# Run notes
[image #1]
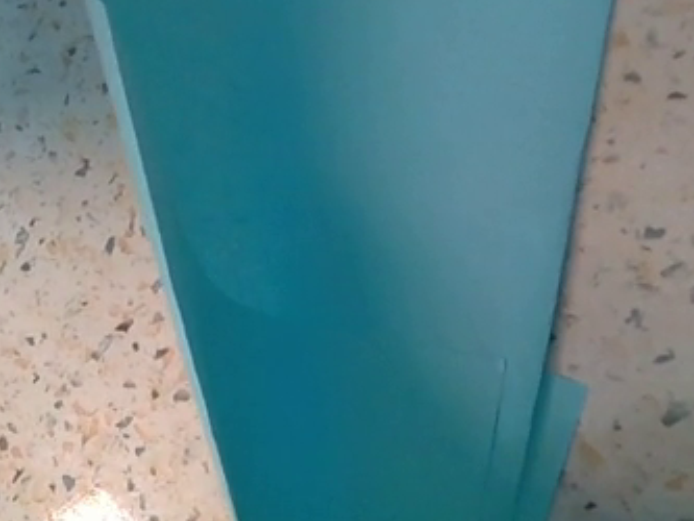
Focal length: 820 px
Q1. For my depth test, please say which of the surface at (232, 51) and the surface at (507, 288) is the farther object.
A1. surface at (232, 51)

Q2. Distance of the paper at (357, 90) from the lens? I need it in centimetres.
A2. 13.0

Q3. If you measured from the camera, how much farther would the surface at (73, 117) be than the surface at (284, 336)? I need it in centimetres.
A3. 2.6

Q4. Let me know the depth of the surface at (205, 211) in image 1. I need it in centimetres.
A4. 13.6

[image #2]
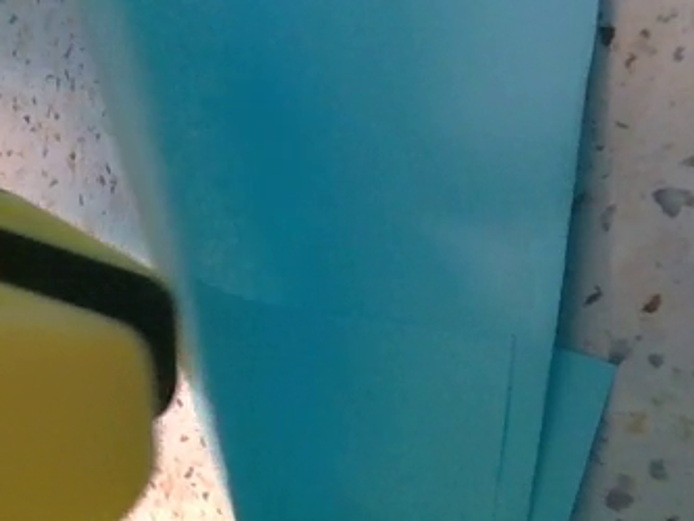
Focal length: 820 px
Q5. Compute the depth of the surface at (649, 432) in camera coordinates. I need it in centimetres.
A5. 9.7

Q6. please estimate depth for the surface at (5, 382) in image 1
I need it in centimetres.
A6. 14.2

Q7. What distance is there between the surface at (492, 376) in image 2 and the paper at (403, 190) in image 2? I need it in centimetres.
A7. 2.9

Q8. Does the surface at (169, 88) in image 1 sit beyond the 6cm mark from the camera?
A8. Yes

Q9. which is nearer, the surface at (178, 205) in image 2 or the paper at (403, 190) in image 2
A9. paper at (403, 190) in image 2

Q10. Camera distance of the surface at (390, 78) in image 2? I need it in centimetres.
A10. 12.1

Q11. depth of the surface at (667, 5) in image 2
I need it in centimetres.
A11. 9.7

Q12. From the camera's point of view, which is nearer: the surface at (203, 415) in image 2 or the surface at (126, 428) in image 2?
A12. surface at (126, 428) in image 2

